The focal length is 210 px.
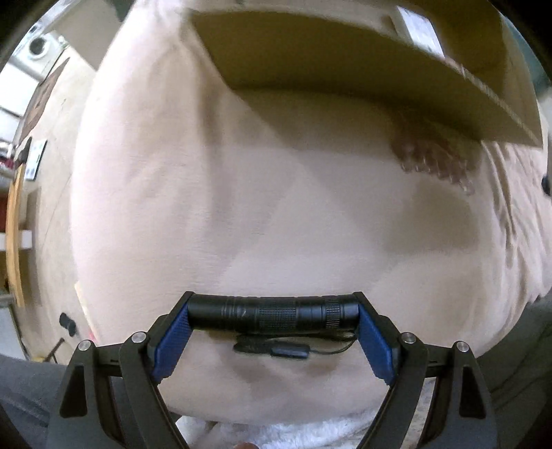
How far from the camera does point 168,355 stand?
67 millimetres

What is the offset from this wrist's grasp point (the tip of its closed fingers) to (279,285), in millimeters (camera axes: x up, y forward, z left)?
(3, 2, -4)

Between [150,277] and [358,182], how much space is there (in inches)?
6.32

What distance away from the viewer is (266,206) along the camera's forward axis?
0.135m

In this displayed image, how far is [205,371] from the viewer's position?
0.421 feet

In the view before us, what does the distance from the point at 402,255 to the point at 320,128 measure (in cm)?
10.9

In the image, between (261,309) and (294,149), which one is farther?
(294,149)

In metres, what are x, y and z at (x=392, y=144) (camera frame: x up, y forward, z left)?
(0.071, 0.138, -0.093)

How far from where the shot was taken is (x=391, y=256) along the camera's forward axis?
13.4 cm

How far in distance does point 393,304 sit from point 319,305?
0.076 meters

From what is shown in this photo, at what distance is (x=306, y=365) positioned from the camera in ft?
0.424

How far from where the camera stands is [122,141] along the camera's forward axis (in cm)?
13.5

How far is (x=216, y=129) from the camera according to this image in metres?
0.136

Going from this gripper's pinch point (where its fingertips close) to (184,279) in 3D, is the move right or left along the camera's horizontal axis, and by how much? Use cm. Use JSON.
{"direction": "left", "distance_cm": 6.0}

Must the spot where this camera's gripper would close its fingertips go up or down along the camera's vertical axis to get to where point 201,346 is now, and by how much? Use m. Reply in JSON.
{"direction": "down", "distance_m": 0.044}

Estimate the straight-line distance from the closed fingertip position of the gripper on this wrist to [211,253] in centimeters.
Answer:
4.6

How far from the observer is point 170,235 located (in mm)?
133

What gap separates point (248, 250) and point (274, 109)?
0.103 m

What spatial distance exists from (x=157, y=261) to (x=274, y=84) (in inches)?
6.18

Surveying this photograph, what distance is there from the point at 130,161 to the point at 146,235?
6.4 centimetres

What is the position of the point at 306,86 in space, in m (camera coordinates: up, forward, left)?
(0.116, 0.136, -0.025)

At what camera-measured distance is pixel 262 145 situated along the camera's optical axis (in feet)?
0.447

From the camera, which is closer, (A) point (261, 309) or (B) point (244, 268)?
(A) point (261, 309)

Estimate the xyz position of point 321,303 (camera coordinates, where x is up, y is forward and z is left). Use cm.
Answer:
(-3.3, 9.8, -2.3)
